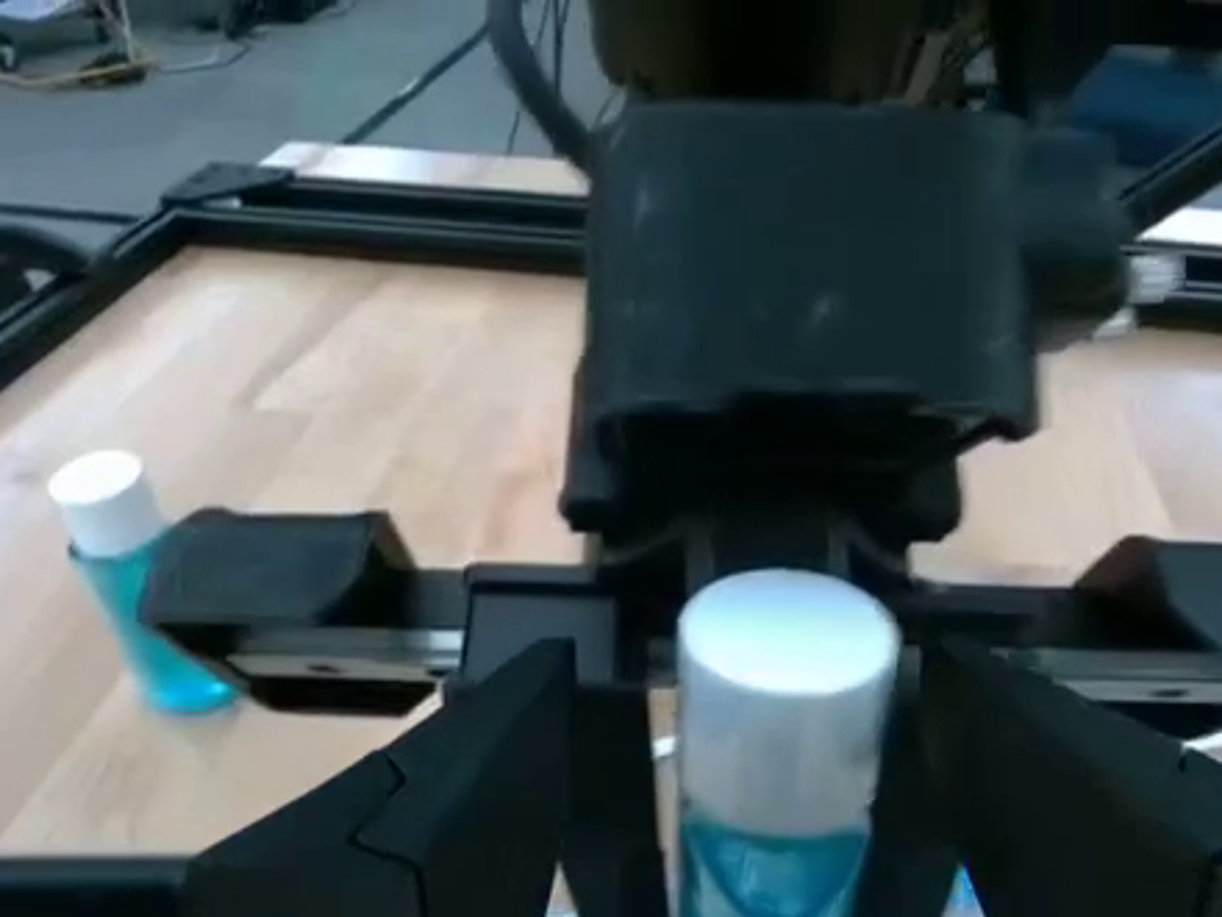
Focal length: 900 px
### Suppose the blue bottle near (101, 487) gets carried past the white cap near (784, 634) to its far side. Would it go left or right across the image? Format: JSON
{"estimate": "right"}

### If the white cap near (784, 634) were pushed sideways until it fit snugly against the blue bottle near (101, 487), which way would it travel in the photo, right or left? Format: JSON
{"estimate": "left"}

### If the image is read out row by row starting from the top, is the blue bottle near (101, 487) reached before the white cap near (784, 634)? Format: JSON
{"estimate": "yes"}

